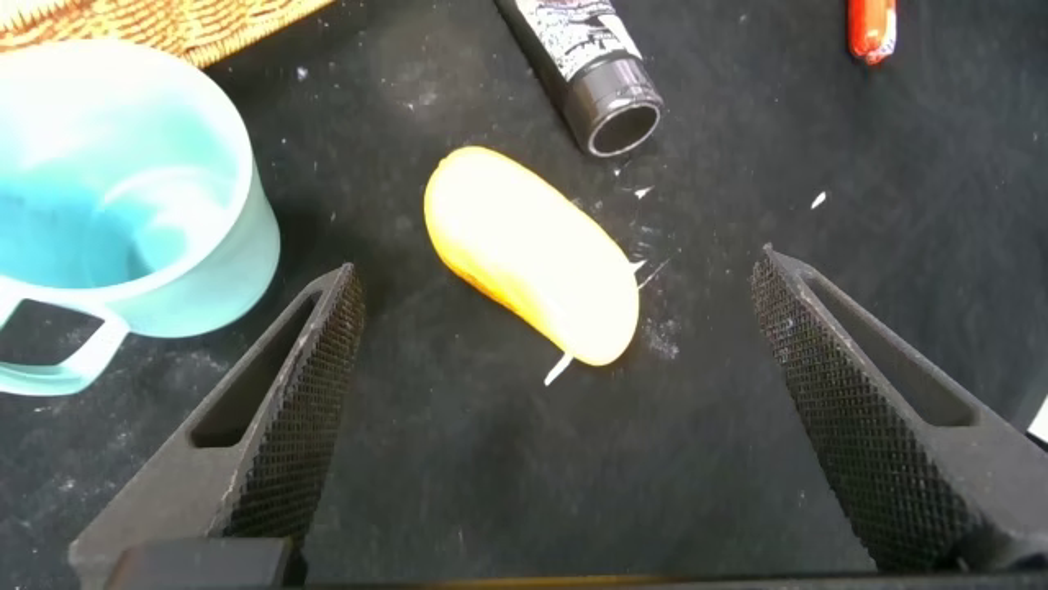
(1) If the gripper were lined up over the black tube but meant to reach the teal mug, which way should it shift in the image, left or right?
Solution: left
(2) Asked to hand over the left-hand one of the two as seen in the picture, which would you give, the teal mug or the black tube?
Solution: the teal mug
